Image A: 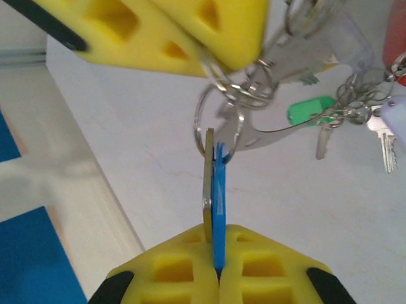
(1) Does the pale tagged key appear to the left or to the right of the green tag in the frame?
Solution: right
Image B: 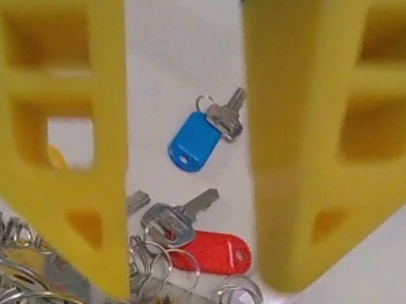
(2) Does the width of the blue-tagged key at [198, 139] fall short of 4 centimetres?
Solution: Yep.
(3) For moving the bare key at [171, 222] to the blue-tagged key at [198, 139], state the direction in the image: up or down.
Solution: up
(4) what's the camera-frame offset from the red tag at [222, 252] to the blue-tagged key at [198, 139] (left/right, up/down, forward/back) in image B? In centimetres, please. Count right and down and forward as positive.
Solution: -0.9, -5.9, +3.9
